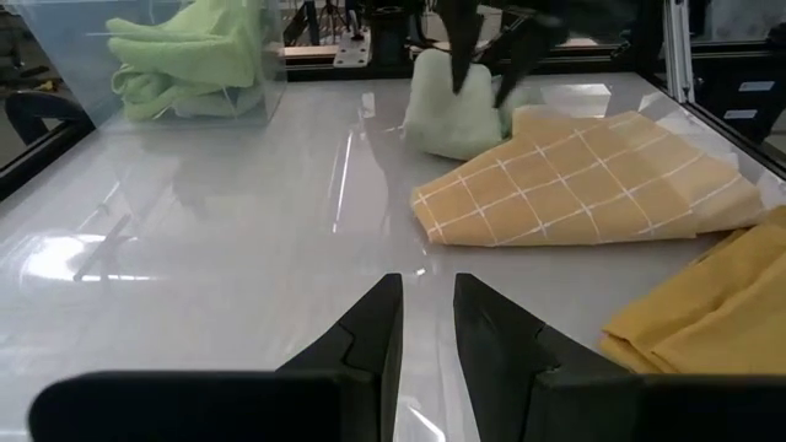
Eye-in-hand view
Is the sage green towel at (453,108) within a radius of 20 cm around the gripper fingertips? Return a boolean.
false
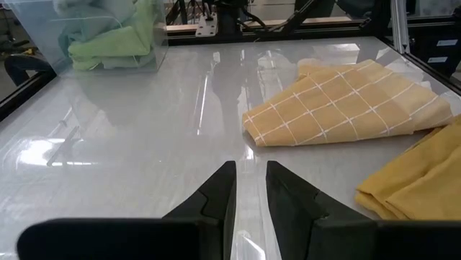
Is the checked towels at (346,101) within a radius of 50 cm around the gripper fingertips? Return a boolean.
true
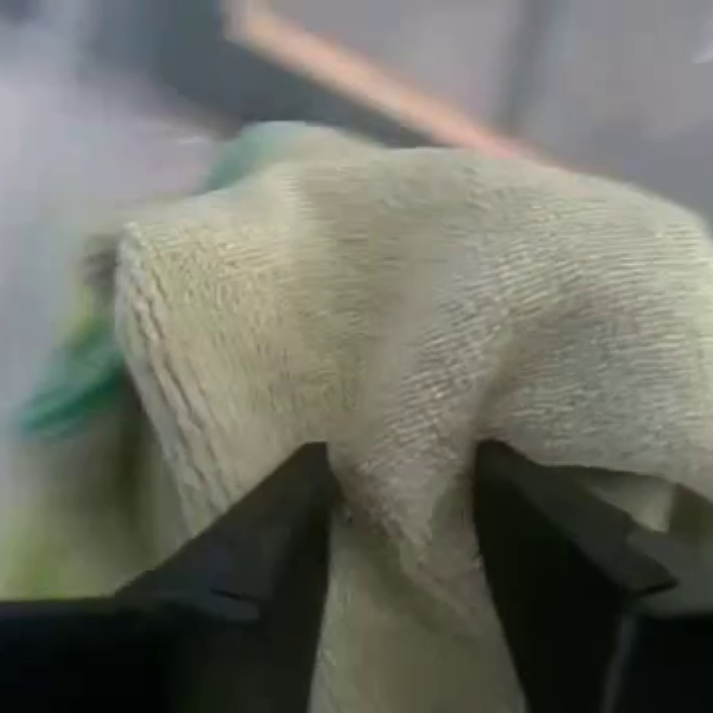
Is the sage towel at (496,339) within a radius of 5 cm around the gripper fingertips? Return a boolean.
true
